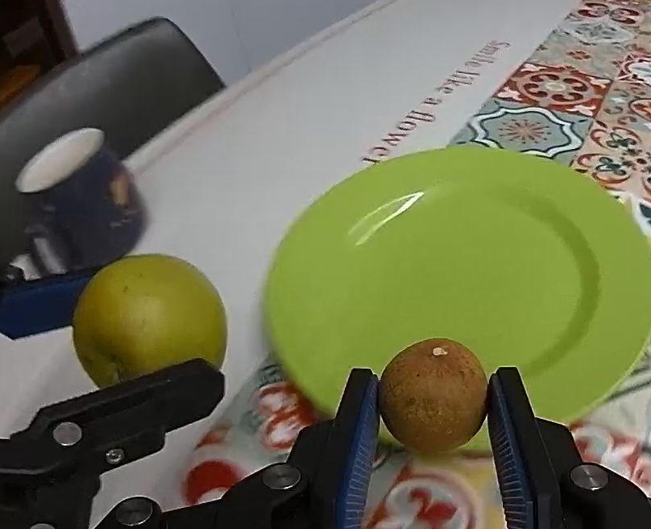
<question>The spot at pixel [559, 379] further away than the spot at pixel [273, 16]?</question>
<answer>No</answer>
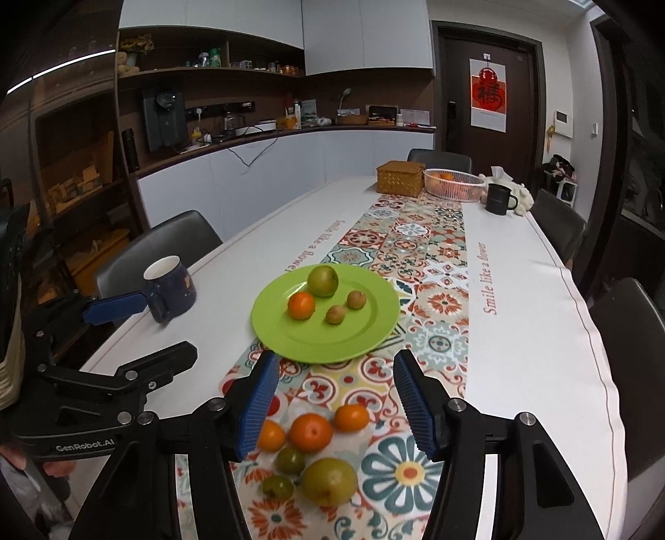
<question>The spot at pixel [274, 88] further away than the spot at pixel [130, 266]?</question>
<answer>Yes</answer>
